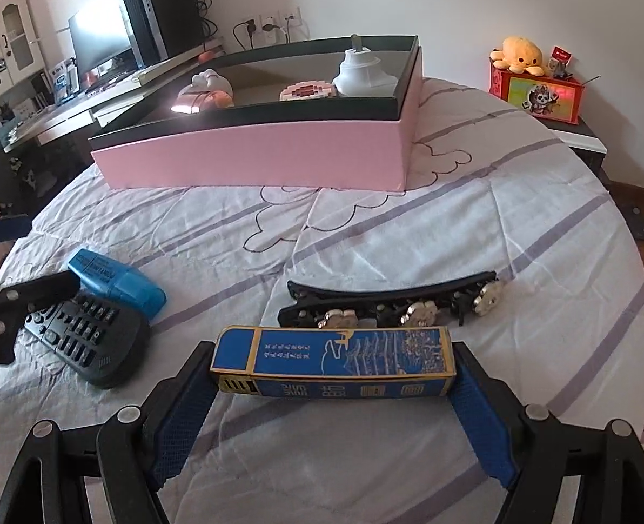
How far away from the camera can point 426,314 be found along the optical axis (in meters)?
0.119

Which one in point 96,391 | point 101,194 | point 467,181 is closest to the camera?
point 96,391

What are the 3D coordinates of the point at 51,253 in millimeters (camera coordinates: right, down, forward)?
(-236, -7, 219)

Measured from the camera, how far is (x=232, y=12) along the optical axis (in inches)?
42.41

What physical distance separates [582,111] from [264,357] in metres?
1.539

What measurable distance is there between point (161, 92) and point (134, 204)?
171mm

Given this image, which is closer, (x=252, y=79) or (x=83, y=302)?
(x=83, y=302)

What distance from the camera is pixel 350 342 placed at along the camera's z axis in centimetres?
10.4

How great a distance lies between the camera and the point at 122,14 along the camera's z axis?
82.0cm

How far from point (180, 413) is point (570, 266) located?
0.563ft

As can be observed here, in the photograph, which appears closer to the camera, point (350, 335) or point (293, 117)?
point (350, 335)

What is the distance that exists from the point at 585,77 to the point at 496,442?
4.902 ft

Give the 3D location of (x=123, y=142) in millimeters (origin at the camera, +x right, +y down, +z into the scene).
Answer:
(-168, -100, 233)

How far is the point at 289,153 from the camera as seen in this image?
7.84 inches

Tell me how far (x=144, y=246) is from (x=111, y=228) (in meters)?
0.054

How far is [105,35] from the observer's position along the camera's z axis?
105.8cm

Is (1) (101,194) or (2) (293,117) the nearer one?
(2) (293,117)

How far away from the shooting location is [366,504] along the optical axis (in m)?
0.083

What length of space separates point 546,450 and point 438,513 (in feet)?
0.147

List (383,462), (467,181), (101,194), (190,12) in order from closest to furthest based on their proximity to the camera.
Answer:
(383,462) → (467,181) → (101,194) → (190,12)

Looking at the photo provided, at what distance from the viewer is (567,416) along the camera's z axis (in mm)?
86

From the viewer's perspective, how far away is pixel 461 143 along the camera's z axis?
0.221 meters

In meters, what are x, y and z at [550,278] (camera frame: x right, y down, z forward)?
(0.106, 0.008, 0.128)
